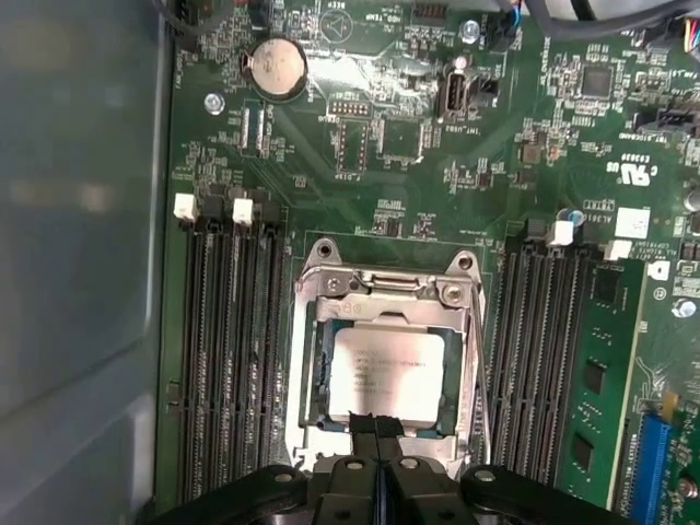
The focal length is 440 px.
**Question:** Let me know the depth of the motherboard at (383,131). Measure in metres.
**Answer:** 0.170 m

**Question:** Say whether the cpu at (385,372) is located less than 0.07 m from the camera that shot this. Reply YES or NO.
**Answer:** NO

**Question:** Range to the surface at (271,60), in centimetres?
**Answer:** 16.0 cm

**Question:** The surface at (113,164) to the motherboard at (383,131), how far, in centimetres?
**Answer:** 9.6 cm

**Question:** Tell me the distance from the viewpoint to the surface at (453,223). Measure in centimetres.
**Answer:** 17.4 cm

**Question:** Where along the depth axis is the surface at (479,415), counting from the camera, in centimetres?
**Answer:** 18.0 cm

